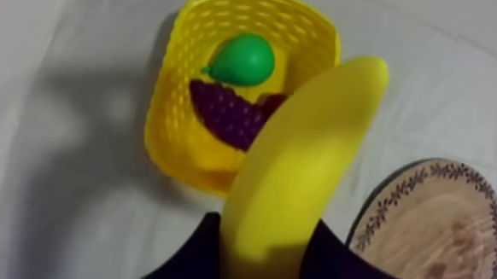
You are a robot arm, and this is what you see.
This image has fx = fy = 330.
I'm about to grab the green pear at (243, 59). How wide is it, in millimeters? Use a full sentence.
The width across the green pear at (243, 59) works out to 72 millimeters.

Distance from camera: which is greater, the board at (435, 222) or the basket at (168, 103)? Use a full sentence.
Comparing the board at (435, 222) with the basket at (168, 103), the object at greater depth is the board.

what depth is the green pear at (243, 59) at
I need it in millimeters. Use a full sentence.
The estimated depth of the green pear at (243, 59) from the camera is 414 millimeters.

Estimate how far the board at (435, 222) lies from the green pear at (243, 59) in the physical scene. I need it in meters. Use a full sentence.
The green pear at (243, 59) and the board at (435, 222) are 0.376 meters apart.

